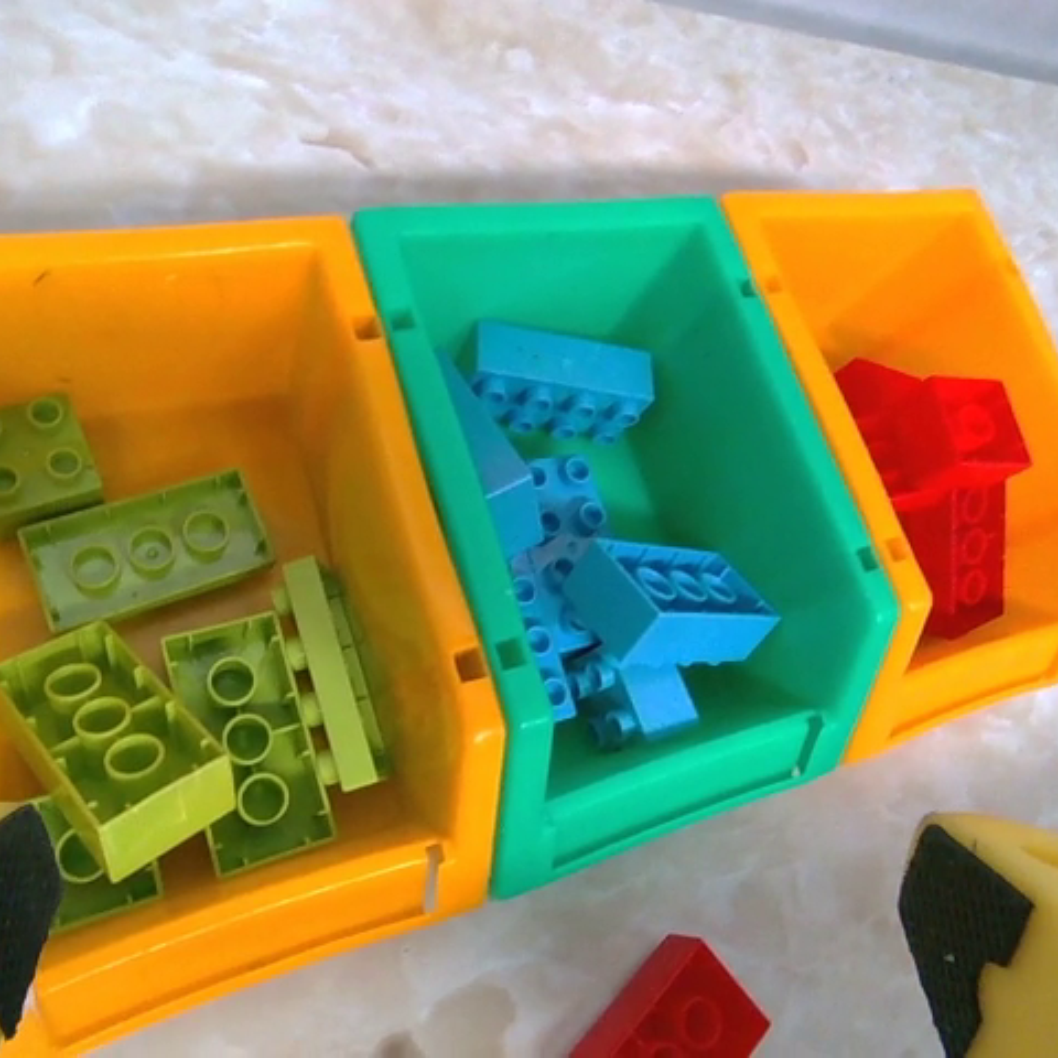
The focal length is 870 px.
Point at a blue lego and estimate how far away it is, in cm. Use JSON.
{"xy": [567, 386], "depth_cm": 28.6}
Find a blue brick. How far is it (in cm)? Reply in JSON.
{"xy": [514, 505], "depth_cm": 24.4}
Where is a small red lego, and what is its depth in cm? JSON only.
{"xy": [682, 1008], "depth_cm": 23.9}
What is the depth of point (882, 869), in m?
0.301
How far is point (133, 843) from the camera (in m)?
0.187
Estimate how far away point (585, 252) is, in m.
0.264
